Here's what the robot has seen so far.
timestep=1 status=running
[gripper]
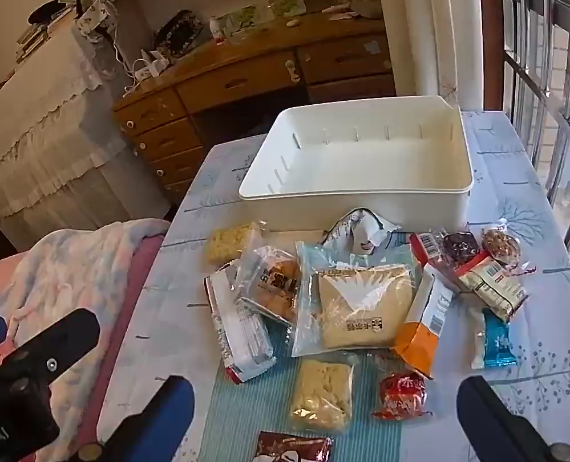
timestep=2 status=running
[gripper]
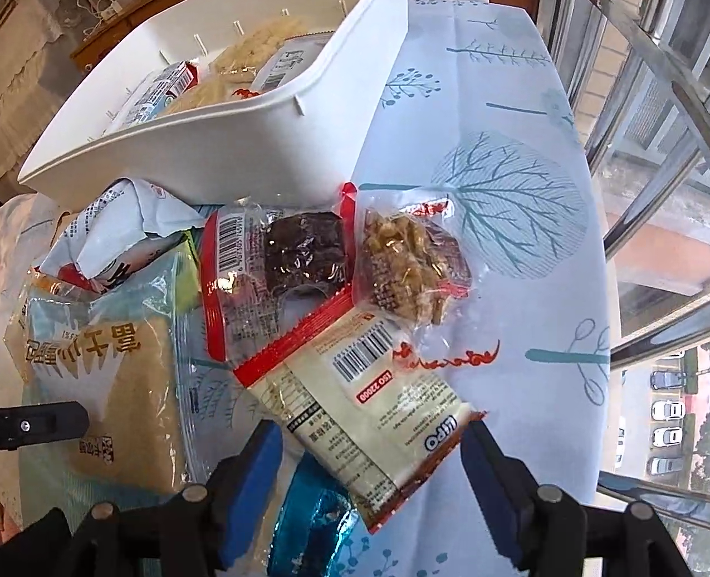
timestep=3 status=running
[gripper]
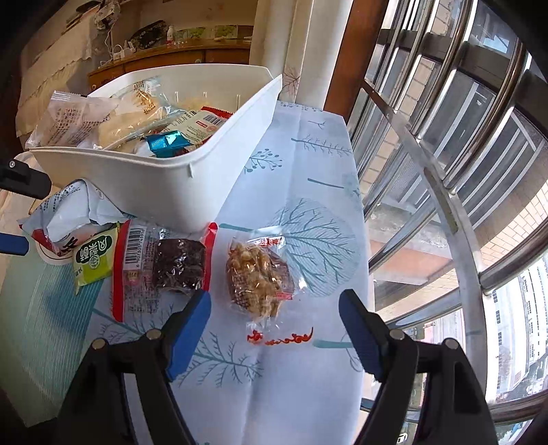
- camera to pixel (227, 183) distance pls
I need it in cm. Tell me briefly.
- That's 18.0 centimetres.
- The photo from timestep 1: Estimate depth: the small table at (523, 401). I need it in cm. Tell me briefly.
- Around 26.2 centimetres.
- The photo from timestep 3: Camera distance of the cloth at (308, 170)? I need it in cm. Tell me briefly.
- 24.0 centimetres or so.
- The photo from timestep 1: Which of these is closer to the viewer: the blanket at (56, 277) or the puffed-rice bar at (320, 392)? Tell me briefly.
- The puffed-rice bar is closer.
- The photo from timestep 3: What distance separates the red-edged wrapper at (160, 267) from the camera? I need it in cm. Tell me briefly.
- I'd estimate 13.3 centimetres.
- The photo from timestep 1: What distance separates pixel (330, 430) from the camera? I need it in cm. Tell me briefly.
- 31.8 centimetres, roughly.
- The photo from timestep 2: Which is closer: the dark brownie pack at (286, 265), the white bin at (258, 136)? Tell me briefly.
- The white bin is in front.
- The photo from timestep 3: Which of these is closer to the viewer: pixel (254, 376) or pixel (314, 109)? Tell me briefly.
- Pixel (254, 376) is nearer the lens.
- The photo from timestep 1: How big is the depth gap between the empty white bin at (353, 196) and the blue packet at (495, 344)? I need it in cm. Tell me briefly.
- The empty white bin at (353, 196) sits 13.2 centimetres further back.
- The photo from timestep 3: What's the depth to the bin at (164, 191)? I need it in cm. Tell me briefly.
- Roughly 12.0 centimetres from the viewpoint.
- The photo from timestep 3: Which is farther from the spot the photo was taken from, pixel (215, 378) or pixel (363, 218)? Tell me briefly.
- Pixel (363, 218) sits farther back.
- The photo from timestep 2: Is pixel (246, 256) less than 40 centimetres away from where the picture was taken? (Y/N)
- Y.
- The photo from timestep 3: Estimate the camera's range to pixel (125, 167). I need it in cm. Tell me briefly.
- That's 10.4 centimetres.
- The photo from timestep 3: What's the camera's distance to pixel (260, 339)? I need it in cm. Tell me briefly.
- Depth: 13.7 centimetres.
